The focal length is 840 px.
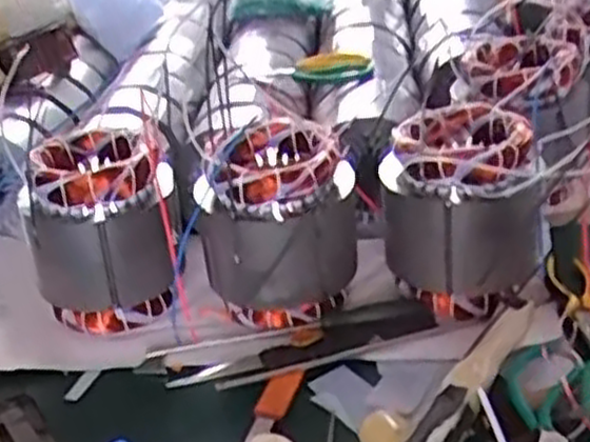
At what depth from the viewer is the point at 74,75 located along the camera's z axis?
118.7 centimetres

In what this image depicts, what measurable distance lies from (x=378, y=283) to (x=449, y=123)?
18.3cm

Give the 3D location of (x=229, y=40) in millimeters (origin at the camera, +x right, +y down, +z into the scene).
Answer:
(-99, -272, 1269)

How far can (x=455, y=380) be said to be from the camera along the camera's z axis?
26.84 inches

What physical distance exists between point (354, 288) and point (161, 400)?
241 millimetres

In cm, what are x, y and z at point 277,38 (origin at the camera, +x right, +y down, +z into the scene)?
(-2.6, -26.9, 123.9)

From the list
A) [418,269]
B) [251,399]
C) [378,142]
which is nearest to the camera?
[251,399]

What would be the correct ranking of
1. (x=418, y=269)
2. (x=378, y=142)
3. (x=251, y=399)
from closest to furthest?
(x=251, y=399) → (x=418, y=269) → (x=378, y=142)

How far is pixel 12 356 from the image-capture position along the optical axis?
82.8cm

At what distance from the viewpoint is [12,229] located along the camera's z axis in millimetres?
1022

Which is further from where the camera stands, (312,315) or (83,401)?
(312,315)

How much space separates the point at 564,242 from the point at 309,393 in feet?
1.128

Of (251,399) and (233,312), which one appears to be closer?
(251,399)

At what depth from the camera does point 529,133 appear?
77.7 cm

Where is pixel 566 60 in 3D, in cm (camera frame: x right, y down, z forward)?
(30.0, -17.8, 93.9)

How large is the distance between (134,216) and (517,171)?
1.176 ft

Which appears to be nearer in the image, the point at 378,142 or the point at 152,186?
the point at 152,186

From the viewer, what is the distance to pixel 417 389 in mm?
757

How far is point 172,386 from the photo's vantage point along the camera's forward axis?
2.515 ft

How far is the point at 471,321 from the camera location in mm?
819

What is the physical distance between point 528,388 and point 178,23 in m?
0.850

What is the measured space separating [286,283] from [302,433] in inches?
6.09

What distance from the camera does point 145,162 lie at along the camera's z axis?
0.798 meters
